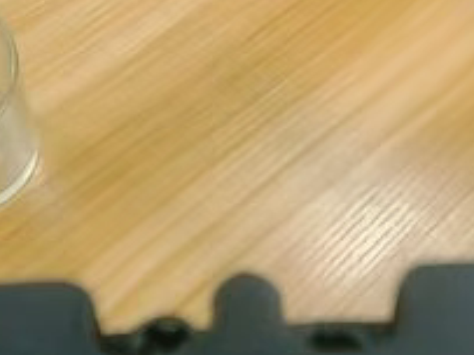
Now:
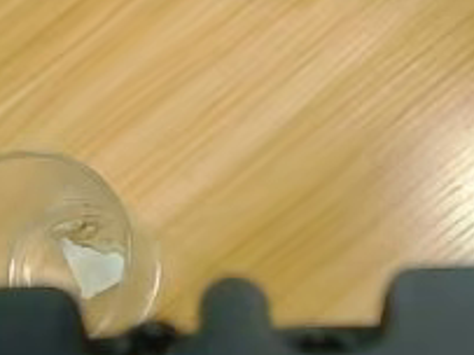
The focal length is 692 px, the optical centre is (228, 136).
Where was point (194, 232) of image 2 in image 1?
[72, 121]
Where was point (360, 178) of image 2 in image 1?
[217, 82]
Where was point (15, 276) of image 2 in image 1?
out of view
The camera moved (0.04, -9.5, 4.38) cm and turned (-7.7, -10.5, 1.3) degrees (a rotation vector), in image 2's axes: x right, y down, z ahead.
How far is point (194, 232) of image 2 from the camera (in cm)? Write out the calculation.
Same point in image 1: (72, 121)
Lens distortion: small
Corrected for the turn = (72, 121) rotated by (7.7, 10.5, -1.3) degrees = (199, 30)
Shift in y = 30 - 232 = -202 px
Pixels from centre = 30 - 136 = -106 px
Depth = (focal length * move down - pixels from centre * move ahead) / shift = (692 * (-9.5) - (-106) * 4.38) / (-202) = (-6574 - (-464.28)) / (-202) = -6109.72 / (-202) = 30.2 cm
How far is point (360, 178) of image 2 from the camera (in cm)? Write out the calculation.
Same point in image 1: (217, 82)
Lens distortion: small
Corrected for the turn = (217, 82) rotated by (7.7, 10.5, -1.3) degrees = (344, -16)
Shift in y = -16 - 178 = -194 px
Pixels from centre = -16 - 136 = -152 px
Depth = (focal length * move down - pixels from centre * move ahead) / shift = (692 * (-9.5) - (-152) * 4.38) / (-194) = (-6574 - (-665.76)) / (-194) = -5908.24 / (-194) = 30.5 cm
